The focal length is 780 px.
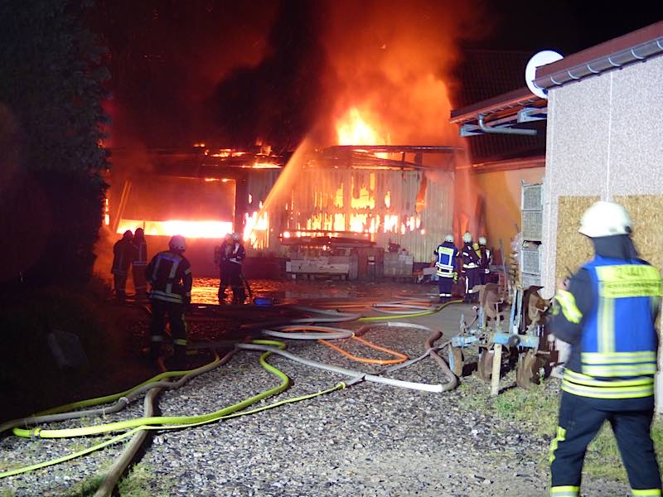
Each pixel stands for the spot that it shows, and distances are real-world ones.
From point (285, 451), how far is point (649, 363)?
9.48ft

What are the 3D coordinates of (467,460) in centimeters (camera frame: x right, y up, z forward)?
(100, -155, 571)

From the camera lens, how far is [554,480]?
13.3 ft

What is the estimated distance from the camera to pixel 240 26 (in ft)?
98.8

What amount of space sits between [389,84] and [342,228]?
806cm

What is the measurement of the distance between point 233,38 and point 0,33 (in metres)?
21.2

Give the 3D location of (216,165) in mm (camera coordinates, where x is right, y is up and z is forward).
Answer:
(-3245, 2354, 22031)

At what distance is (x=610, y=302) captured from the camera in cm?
388

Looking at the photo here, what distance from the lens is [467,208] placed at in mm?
23000

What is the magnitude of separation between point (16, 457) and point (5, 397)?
1907mm

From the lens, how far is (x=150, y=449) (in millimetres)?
5730

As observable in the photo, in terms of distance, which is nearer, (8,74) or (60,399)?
(60,399)

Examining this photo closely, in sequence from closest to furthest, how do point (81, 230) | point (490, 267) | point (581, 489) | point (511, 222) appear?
point (581, 489) → point (81, 230) → point (490, 267) → point (511, 222)

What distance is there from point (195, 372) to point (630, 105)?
16.5 ft

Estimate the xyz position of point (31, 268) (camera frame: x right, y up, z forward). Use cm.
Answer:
(-382, -26, 995)

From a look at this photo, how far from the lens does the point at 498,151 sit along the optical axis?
82.2 ft

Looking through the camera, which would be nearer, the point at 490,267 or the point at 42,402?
the point at 42,402

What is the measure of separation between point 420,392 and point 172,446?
112 inches

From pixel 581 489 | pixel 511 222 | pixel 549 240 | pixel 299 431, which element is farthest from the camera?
pixel 511 222

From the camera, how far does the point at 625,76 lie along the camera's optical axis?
709cm

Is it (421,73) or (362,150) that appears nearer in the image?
(362,150)

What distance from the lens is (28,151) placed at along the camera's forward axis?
964 centimetres

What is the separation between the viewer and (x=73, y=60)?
397 inches
